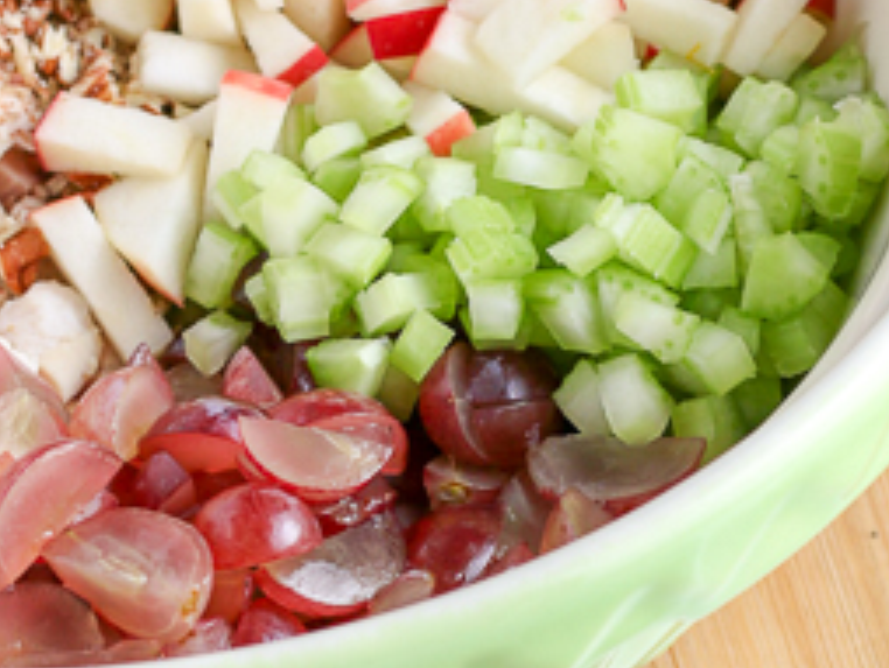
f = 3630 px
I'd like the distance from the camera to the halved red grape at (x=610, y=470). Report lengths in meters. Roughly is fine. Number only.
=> 0.47
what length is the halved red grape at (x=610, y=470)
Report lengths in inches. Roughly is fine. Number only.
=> 1
